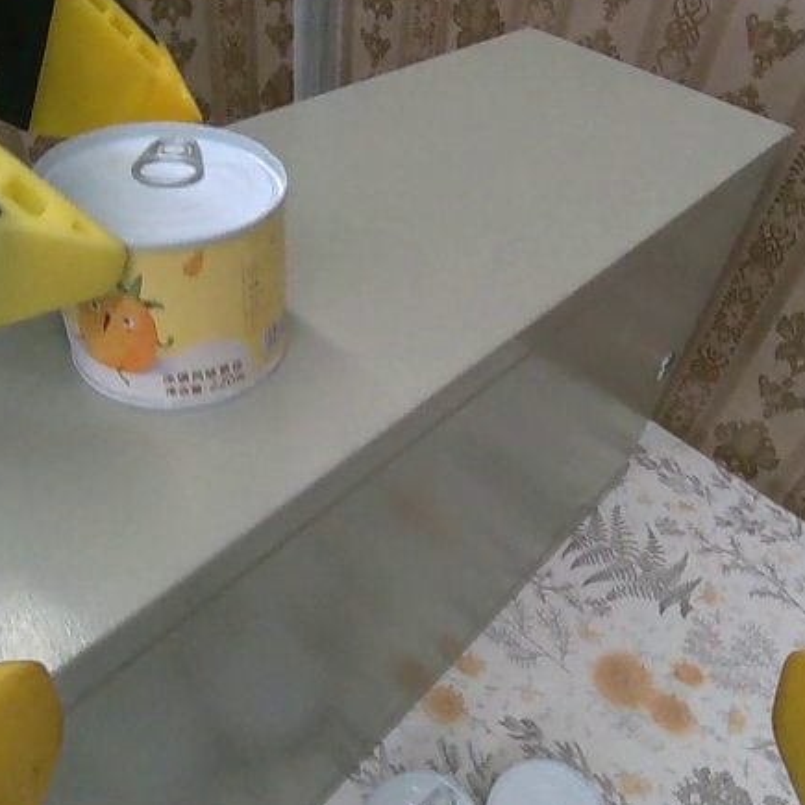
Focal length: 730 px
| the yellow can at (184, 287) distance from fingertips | 6 in |
